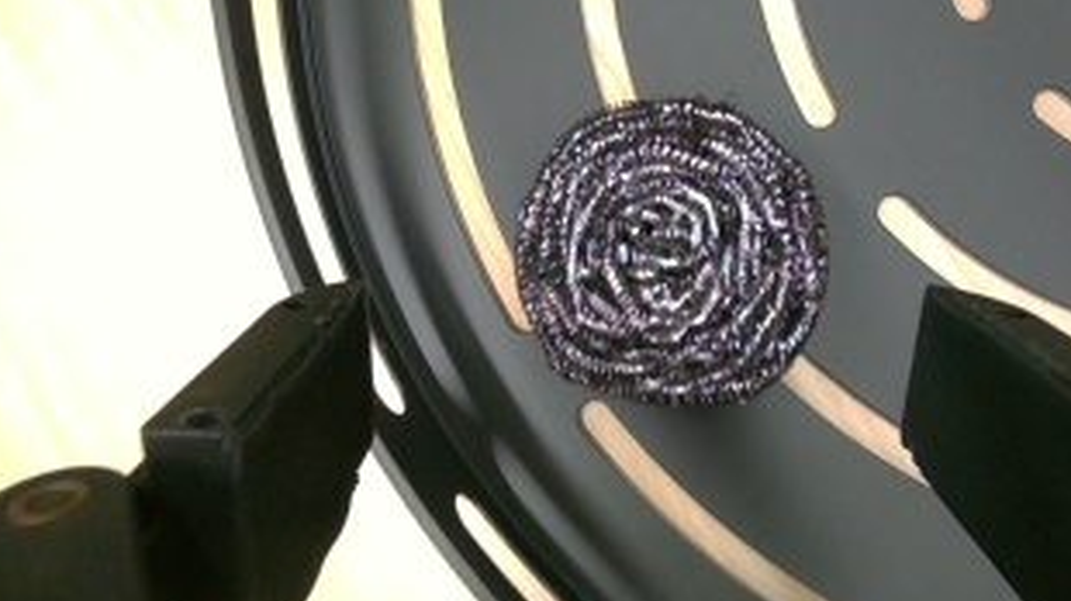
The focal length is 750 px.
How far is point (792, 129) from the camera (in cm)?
17.0
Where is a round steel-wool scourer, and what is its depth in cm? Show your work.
Position in the image: (671, 250)
Edges: (516, 253), (827, 253)
Span in pixels = 827 - 516 = 311 px
Physical span: about 5.6 cm
Depth = focal length * physical span / span in pixels = 750 * 5.6 / 311 = 13.5 cm
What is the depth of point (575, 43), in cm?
17.5
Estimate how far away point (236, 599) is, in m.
0.067
